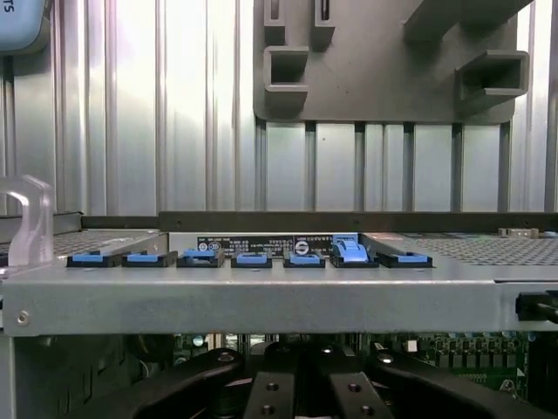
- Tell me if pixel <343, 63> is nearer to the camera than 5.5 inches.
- no
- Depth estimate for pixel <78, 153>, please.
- 10.6 inches
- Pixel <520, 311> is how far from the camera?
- 4.3 inches
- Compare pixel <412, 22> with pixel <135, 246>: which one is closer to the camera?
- pixel <135, 246>
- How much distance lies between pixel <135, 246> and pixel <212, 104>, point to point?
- 5.4 inches
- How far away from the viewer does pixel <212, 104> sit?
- 10.7 inches
